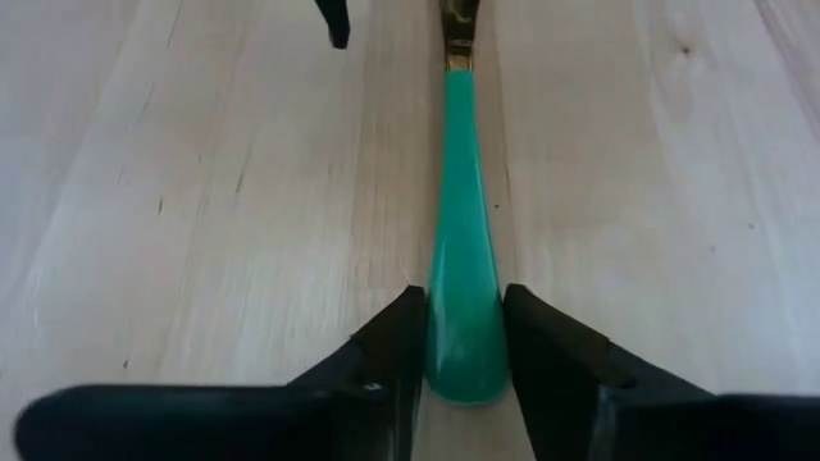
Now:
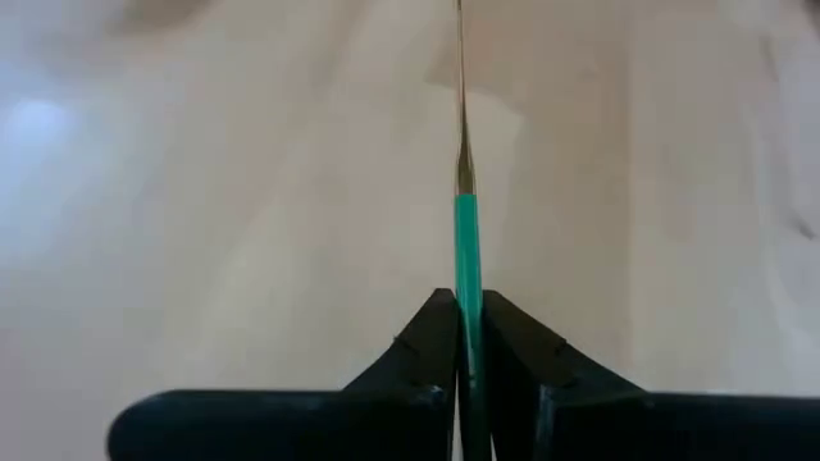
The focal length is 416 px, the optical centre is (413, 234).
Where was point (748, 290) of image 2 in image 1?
[639, 45]
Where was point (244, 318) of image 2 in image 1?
[23, 231]
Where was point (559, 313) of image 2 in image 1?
[417, 125]
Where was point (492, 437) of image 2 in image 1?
on the gripper
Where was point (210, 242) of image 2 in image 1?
out of view
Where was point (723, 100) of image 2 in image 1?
out of view
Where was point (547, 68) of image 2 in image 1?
out of view
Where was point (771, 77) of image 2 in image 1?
out of view
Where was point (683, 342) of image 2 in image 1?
[569, 121]
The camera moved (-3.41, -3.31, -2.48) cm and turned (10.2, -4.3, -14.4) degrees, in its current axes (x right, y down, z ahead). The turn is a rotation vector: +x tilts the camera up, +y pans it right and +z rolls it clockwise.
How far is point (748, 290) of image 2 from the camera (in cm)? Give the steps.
In image 1: (639, 45)
Lens distortion: small
Corrected for the turn = (639, 45) rotated by (-10.2, 4.3, 14.4) degrees = (699, 185)
Parallax in y = 185 - 290 = -105 px
Pixels from centre = 185 - 234 = -49 px
Depth = (focal length * move down - pixels from centre * move ahead) / parallax = (416 * (-3.31) - (-49) * (-2.48)) / (-105) = (-1376.96 - 121.52) / (-105) = -1498.48 / (-105) = 14.3 cm
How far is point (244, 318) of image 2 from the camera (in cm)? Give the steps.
In image 1: (23, 231)
Lens distortion: small
Corrected for the turn = (23, 231) rotated by (-10.2, 4.3, 14.4) degrees = (83, 215)
Parallax in x = 83 - 244 = -161 px
Pixels from centre = 83 - 413 = -330 px
Depth = (focal length * move right - pixels from centre * move ahead) / parallax = (416 * (-3.41) - (-330) * (-2.48)) / (-161) = (-1418.56 - 818.4) / (-161) = -2236.96 / (-161) = 13.9 cm
